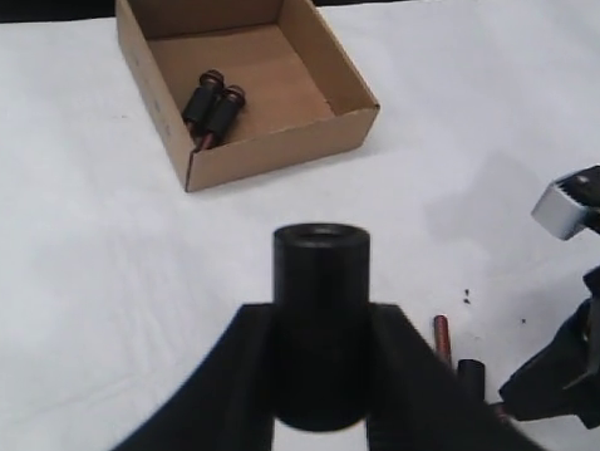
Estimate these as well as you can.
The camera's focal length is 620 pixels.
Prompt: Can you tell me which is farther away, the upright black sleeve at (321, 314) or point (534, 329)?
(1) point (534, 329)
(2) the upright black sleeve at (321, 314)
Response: 1

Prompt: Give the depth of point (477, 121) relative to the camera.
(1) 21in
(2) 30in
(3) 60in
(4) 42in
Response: 1

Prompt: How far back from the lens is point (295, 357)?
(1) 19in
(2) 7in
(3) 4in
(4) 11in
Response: 3

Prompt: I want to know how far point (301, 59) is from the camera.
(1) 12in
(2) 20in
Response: 2

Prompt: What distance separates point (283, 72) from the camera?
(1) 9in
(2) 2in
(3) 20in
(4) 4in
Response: 3

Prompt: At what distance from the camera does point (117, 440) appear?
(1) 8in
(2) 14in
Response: 2

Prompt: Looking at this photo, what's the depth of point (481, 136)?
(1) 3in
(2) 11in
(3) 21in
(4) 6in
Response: 3

